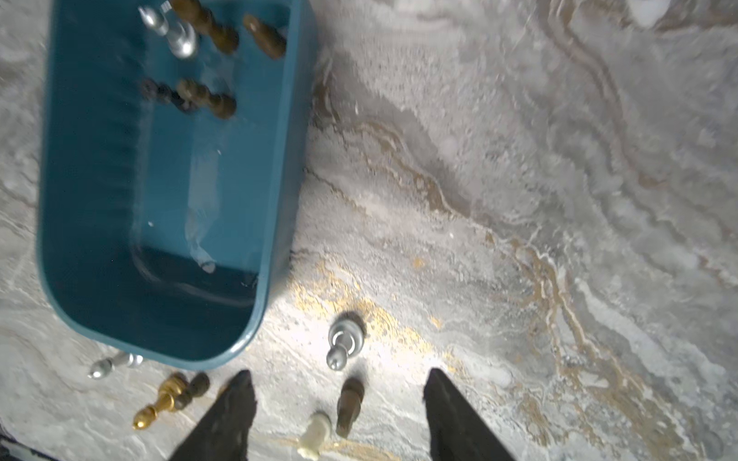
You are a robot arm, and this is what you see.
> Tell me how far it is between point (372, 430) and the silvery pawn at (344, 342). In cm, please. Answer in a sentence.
The direct distance between point (372, 430) and the silvery pawn at (344, 342) works out to 6.9 centimetres.
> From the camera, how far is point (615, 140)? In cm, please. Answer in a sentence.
The estimated depth of point (615, 140) from the camera is 19.7 centimetres.
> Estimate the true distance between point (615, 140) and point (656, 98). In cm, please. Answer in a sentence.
In the real scene, point (615, 140) and point (656, 98) are separated by 3.0 centimetres, point to point.
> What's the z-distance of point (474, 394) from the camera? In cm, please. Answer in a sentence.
The estimated depth of point (474, 394) from the camera is 21.7 centimetres.
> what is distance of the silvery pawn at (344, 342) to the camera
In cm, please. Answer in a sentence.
The camera is separated from the silvery pawn at (344, 342) by 20.9 centimetres.
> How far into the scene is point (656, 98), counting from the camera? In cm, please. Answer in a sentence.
The camera sees point (656, 98) at a depth of 19.3 centimetres.
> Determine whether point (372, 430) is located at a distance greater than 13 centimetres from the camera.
Yes.
